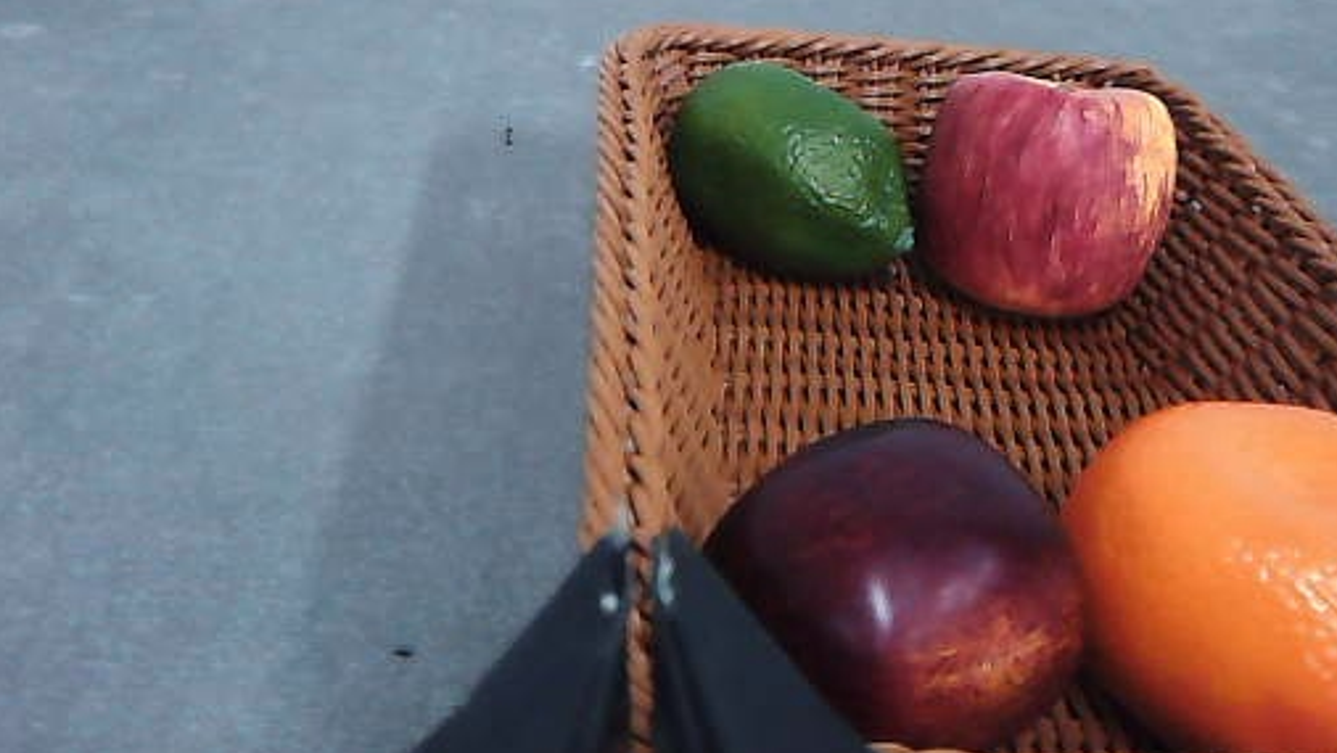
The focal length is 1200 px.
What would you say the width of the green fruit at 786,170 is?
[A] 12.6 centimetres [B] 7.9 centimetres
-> [B] 7.9 centimetres
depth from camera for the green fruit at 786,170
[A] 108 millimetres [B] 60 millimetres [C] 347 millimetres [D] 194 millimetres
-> [C] 347 millimetres
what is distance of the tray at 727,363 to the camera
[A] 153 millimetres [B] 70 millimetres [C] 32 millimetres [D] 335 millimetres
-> [D] 335 millimetres
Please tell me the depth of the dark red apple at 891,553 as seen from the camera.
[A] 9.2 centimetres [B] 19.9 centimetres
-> [B] 19.9 centimetres
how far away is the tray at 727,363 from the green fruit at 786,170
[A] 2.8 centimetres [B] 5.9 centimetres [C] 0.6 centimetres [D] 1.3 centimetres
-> [B] 5.9 centimetres
